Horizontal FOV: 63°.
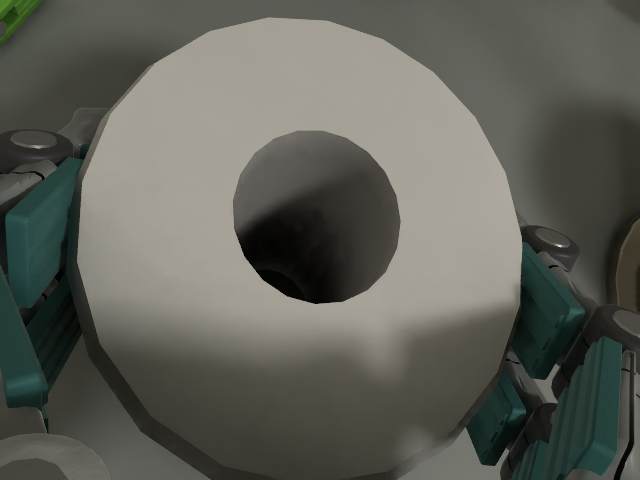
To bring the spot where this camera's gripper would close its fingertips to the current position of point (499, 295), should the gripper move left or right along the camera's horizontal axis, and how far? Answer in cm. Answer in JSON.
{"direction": "right", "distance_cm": 4.6}

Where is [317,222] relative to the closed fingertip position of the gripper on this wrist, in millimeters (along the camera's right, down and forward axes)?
(7, -6, 9)

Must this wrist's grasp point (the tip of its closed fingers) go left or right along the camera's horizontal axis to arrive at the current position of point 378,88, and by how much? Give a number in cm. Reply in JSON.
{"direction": "right", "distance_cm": 2.2}

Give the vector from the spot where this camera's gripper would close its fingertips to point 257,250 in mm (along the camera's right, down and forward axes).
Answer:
(-14, 3, 36)

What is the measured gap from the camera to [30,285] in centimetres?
9.2

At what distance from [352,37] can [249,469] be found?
0.327 ft

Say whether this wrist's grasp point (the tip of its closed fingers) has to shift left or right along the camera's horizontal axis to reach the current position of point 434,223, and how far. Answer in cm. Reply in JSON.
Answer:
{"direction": "right", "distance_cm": 3.3}

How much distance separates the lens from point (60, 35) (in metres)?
0.243

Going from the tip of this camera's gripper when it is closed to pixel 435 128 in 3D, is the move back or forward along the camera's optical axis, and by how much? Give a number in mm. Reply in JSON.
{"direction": "back", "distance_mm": 24}

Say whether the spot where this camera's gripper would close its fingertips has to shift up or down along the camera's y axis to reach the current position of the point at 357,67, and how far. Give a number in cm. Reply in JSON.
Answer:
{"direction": "up", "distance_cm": 4.2}

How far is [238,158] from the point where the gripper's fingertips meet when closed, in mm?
43

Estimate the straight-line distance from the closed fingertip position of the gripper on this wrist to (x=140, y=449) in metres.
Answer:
0.102

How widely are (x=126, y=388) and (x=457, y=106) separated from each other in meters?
0.097

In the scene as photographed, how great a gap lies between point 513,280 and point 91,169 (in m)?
0.090

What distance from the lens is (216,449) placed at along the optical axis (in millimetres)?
89

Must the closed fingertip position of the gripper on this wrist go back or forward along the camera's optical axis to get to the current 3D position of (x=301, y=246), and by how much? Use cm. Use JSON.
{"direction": "forward", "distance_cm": 2.9}

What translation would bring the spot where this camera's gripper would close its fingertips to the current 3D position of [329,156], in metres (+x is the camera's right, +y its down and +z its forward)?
(0.010, -0.020, -0.022)

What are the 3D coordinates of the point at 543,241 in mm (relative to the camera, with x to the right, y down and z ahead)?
(54, 0, 126)

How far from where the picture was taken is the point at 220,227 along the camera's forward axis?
0.340 feet

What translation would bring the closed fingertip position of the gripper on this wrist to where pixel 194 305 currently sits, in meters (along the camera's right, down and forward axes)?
(-0.015, 0.012, -0.052)
